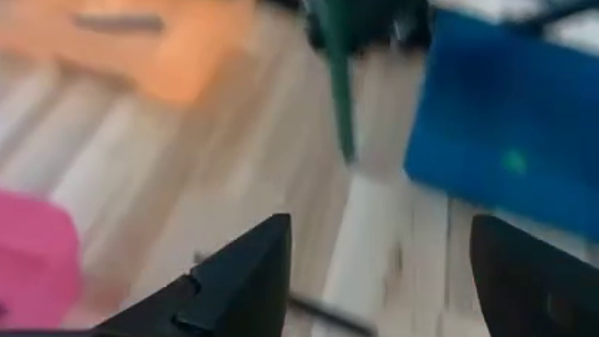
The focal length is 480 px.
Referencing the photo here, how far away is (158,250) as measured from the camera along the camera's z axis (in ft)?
1.22

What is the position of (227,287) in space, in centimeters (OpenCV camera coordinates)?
(-1.0, 1.7, 7.2)

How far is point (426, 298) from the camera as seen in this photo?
0.37 meters

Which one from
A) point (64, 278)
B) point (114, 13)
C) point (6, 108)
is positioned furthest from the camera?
point (114, 13)

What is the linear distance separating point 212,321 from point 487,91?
0.52 meters

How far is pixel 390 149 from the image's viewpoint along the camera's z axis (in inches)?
17.92

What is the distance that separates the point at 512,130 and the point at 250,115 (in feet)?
0.90

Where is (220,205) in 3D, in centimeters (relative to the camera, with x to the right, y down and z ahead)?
(-6.4, 3.0, 40.1)

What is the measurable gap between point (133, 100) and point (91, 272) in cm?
16.8

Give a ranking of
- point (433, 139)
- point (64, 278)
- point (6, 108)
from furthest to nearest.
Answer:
point (6, 108) → point (433, 139) → point (64, 278)

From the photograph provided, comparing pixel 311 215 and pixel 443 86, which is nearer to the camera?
pixel 311 215

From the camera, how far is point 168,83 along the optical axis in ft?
1.47

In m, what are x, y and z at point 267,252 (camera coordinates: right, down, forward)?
(-0.005, 0.015, 0.084)

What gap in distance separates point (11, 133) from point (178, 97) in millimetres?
138

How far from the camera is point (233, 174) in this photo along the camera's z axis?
0.42 metres

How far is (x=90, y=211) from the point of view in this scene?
1.264ft

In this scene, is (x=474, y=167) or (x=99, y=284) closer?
(x=99, y=284)

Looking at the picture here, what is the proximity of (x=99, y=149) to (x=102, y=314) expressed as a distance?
0.471ft

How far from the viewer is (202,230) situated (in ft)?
1.27

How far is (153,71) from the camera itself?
44.0 centimetres

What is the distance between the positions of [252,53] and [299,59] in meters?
0.05

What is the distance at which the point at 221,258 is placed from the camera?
0.275 ft

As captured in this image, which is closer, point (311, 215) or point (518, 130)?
point (311, 215)
